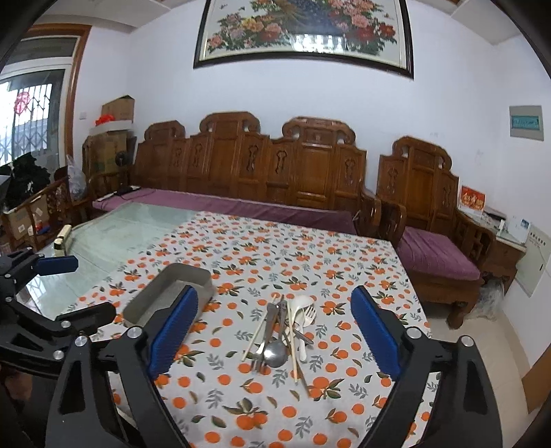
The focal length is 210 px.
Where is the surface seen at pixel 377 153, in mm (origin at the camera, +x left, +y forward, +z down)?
(-737, 1314, -568)

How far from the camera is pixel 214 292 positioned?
47.3 centimetres

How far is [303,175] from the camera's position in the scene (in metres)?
1.43

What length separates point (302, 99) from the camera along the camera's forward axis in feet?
4.32

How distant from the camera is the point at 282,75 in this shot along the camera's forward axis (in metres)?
1.27

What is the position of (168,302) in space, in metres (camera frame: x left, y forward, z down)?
(0.236, 0.414, 0.155)

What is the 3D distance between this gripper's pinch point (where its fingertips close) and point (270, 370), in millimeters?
261

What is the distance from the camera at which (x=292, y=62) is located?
121.3 cm

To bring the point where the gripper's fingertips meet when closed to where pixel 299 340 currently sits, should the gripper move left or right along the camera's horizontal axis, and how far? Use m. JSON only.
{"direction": "right", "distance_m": 0.046}

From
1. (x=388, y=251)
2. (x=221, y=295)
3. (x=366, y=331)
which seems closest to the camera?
(x=366, y=331)

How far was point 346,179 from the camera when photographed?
136.9cm

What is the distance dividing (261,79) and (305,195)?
3.194 ft

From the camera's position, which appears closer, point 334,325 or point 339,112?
point 334,325

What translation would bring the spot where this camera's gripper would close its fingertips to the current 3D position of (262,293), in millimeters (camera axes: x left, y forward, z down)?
(28, 356, 107)

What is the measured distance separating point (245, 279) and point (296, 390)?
31.3cm

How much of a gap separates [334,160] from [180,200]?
1.14 m

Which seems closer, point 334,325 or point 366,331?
point 366,331

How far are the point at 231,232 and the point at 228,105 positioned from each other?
124.6cm

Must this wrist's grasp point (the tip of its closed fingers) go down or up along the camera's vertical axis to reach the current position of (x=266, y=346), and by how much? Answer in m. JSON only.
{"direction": "down", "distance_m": 0.166}

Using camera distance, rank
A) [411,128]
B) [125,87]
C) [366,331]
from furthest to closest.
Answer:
1. [125,87]
2. [411,128]
3. [366,331]

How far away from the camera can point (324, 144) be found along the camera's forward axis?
136.5 cm

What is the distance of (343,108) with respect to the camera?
1.27 meters

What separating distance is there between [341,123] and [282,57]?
70.0cm

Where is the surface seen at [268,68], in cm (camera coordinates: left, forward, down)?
(4.5, 127.1, -125.9)

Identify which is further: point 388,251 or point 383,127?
point 383,127

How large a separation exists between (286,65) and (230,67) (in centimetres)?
46.6

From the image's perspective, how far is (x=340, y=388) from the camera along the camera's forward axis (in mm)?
268
